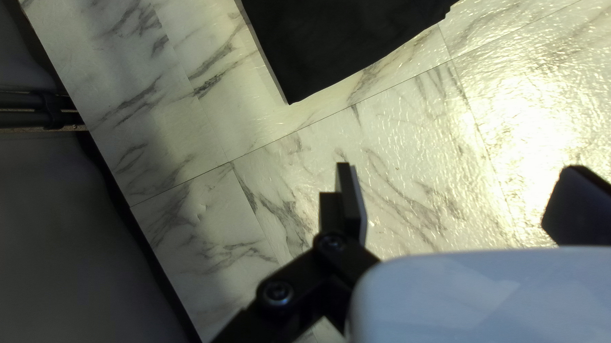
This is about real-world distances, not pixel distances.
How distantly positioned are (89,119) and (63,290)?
8.62 inches

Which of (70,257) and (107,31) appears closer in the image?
(70,257)

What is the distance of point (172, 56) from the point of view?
1.453 ft

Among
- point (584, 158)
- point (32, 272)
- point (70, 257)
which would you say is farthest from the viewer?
point (584, 158)

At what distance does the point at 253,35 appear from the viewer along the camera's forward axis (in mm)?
433

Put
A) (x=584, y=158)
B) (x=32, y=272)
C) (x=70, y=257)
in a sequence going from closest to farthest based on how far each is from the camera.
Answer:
(x=32, y=272), (x=70, y=257), (x=584, y=158)

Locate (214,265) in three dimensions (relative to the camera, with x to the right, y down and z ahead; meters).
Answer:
(-0.129, 0.118, 0.483)

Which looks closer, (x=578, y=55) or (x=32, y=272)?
(x=32, y=272)

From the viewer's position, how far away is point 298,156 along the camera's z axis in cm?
45.3

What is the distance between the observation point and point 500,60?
1.373 feet

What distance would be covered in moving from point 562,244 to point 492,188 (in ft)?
1.098

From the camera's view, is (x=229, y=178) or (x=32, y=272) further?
(x=229, y=178)

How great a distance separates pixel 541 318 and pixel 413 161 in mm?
391

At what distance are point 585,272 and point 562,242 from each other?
0.071 m

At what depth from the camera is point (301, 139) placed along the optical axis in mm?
449

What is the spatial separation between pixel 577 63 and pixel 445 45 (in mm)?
155

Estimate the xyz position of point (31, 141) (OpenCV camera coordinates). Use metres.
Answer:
(-0.327, -0.047, 0.413)

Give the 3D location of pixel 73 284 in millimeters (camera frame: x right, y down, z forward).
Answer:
(-260, 115, 389)

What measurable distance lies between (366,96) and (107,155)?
34.9cm

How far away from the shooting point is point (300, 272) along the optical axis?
0.337 feet

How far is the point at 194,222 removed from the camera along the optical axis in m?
0.475

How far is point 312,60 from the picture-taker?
40.8cm

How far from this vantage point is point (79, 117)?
465 millimetres
